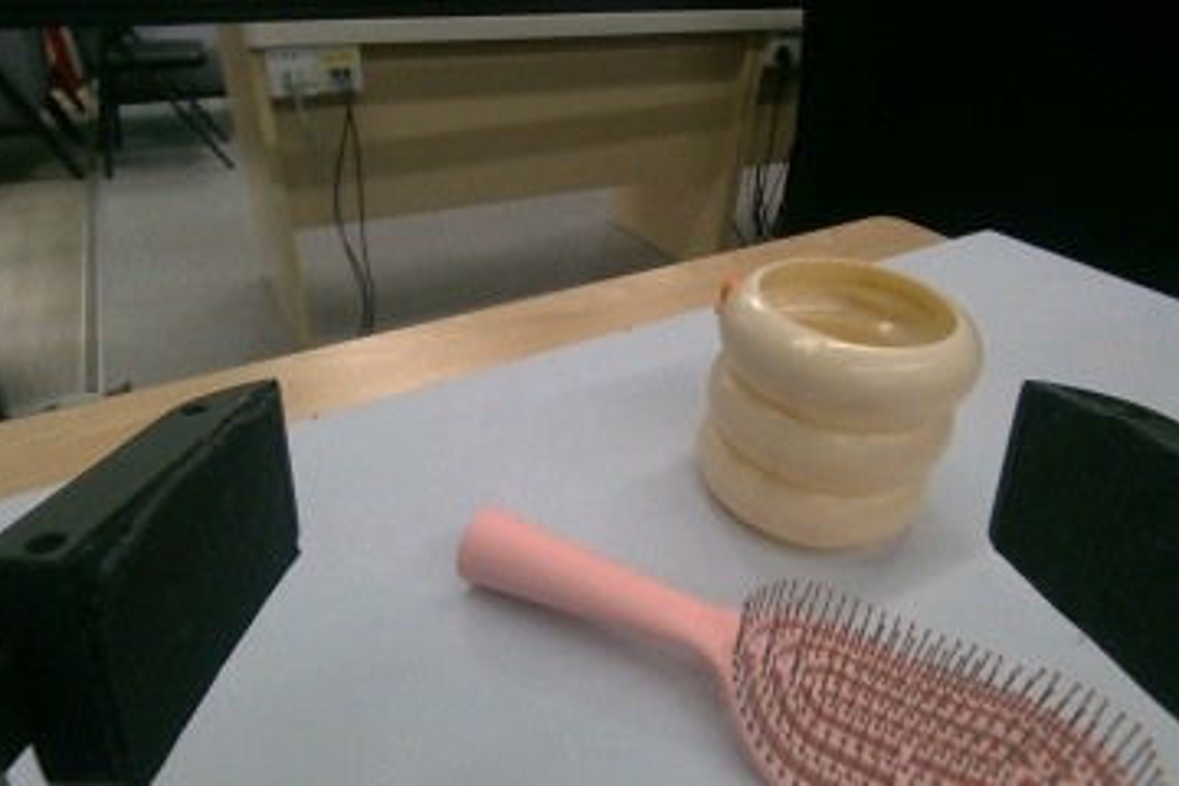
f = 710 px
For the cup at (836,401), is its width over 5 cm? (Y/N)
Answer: Y
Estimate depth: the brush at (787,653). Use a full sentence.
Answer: In camera coordinates, the brush at (787,653) has a depth of 23.9 cm.
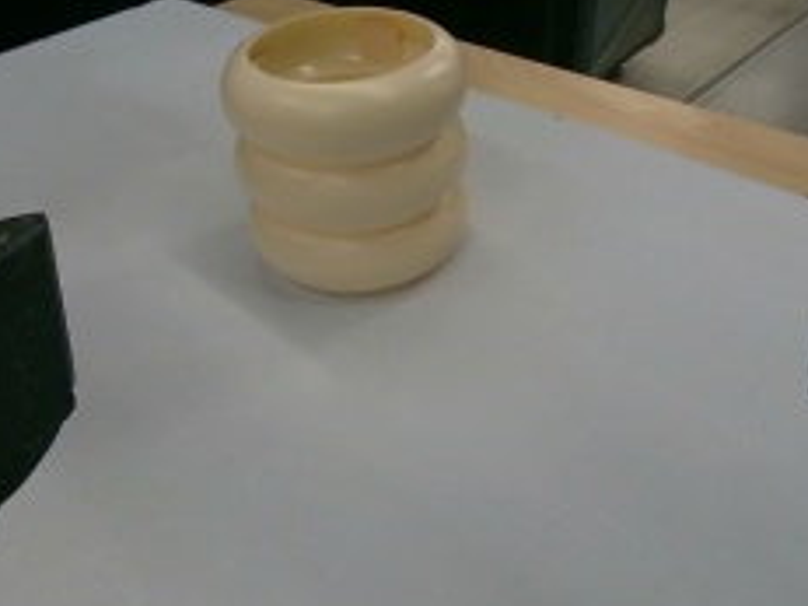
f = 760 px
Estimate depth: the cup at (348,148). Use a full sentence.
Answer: In camera coordinates, the cup at (348,148) has a depth of 28.7 cm.
